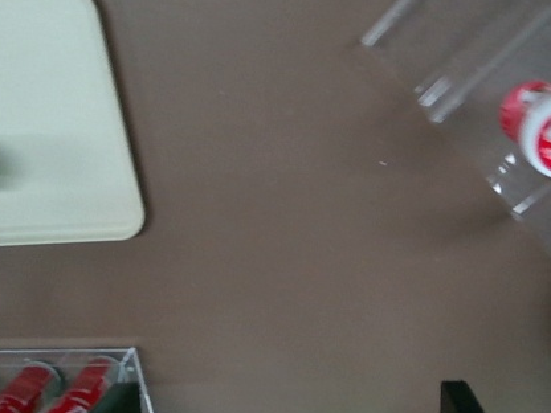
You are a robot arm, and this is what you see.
The distance between the lens and point (474,163) is 49.5 centimeters.
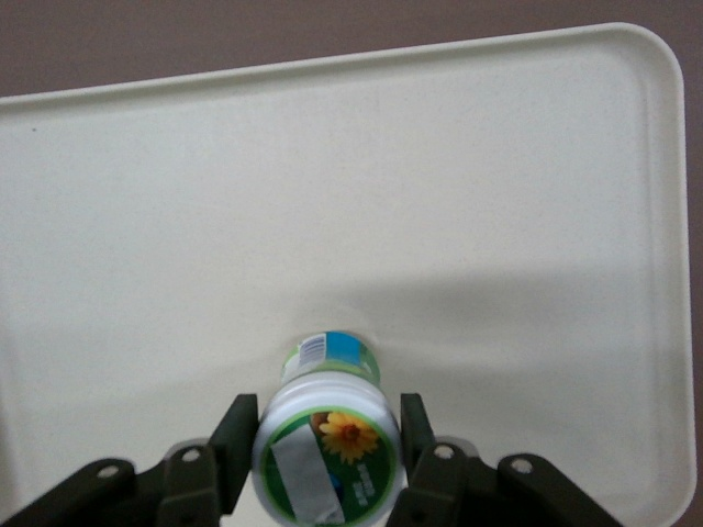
The distance between the lens and the cream-beige tray @ (330,165) is 22.2 centimeters.
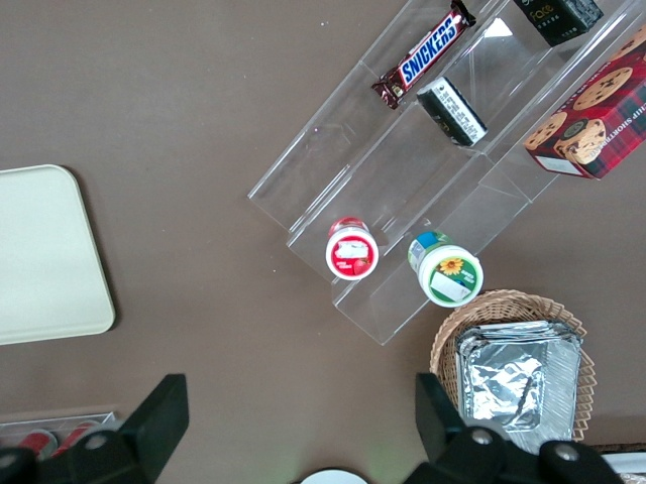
The distance between the lens and the green gum @ (446,270) is 34.3 centimeters.
